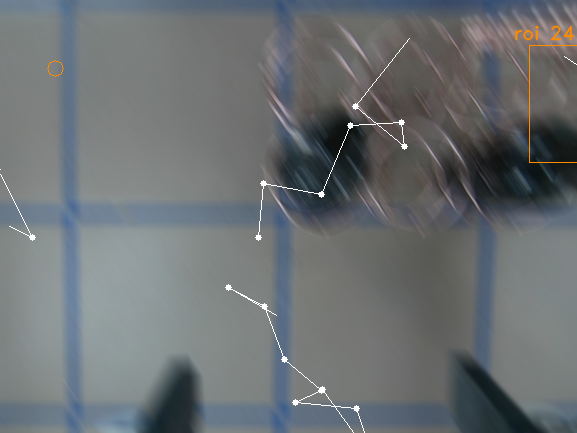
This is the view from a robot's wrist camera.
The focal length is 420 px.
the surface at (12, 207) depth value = 47.6 centimeters.
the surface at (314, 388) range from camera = 49.4 centimeters.
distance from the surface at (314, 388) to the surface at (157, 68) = 41.3 centimeters.
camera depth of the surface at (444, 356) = 49.5 centimeters.
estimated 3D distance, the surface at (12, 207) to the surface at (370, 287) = 42.4 centimeters.
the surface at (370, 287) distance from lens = 48.8 centimeters.
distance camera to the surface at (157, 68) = 47.0 centimeters.
